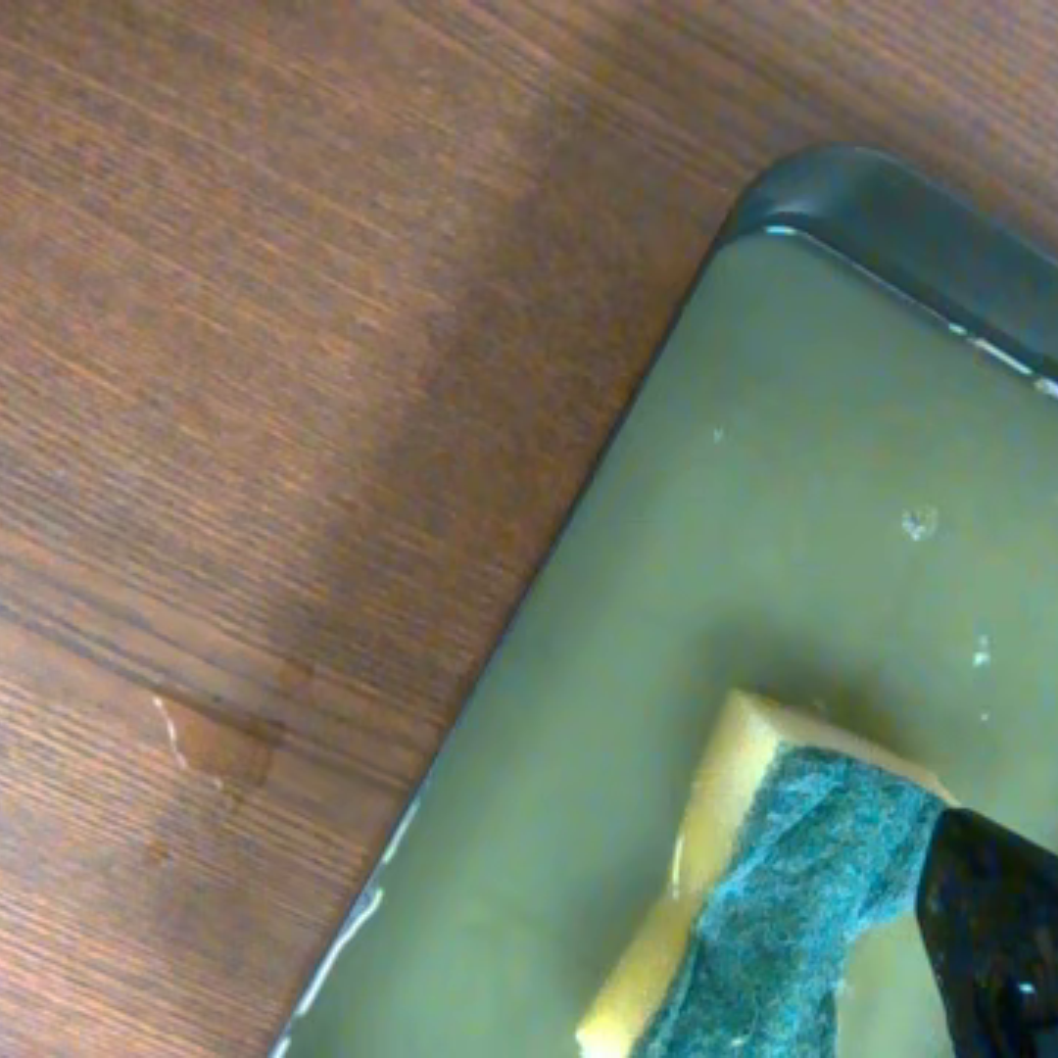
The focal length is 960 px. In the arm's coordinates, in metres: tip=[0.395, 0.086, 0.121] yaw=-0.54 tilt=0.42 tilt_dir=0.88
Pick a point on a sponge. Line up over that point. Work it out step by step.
Sponge: at (812, 812)
Where the gripper would land: (417, 651)
Offset right in the image ≈ 0.084 m
Offset up in the image ≈ -0.030 m
Image right, in the arm's axes = (cos(yaw), sin(yaw)) = (cos(-0.54), sin(-0.54)) = (0.858, -0.514)
Image up, in the arm's axes = (-sin(yaw), cos(yaw)) = (0.514, 0.858)
Move = offset right * image right + offset up * image up = 0.084 * (0.858, -0.514) + (-0.030) * (0.514, 0.858) = (0.057, -0.069) m
New position = tip + move = (0.395, 0.086) + (0.057, -0.069) = (0.452, 0.017) m
Length of the move = sqrt(0.057^2 + (-0.069)^2) = 0.089 m
Lined up to begin with (within 0.02 m)? 0.089 >= 0.02, so no
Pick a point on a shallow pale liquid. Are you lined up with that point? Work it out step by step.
Shallow pale liquid: at (871, 542)
Where the gripper would land: (417, 651)
Offset right in the image ≈ 0.109 m
Offset up in the image ≈ 0.027 m
Image right, in the arm's axes = (cos(yaw), sin(yaw)) = (cos(-0.54), sin(-0.54)) = (0.858, -0.514)
Image up, in the arm's axes = (-sin(yaw), cos(yaw)) = (0.514, 0.858)
Move = offset right * image right + offset up * image up = 0.109 * (0.858, -0.514) + 0.027 * (0.514, 0.858) = (0.107, -0.033) m
New position = tip + move = (0.395, 0.086) + (0.107, -0.033) = (0.502, 0.053) m
Length of the move = sqrt(0.107^2 + (-0.033)^2) = 0.112 m
Lined up (within 0.02 m)? 0.112 >= 0.02, so no
